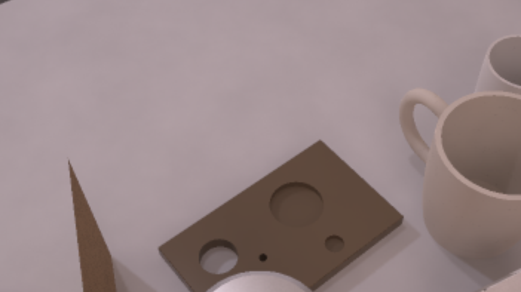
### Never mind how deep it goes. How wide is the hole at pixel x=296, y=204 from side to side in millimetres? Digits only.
37

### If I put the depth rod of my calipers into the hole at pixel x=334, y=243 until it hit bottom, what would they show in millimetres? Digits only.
4

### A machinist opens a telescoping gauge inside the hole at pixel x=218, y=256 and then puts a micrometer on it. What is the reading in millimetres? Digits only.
26

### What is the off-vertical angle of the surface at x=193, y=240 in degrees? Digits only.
89

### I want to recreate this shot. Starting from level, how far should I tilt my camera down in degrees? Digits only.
52

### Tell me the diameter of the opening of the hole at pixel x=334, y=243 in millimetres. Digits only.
13

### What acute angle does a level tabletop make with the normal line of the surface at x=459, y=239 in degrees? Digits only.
8

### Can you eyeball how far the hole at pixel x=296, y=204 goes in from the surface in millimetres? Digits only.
5

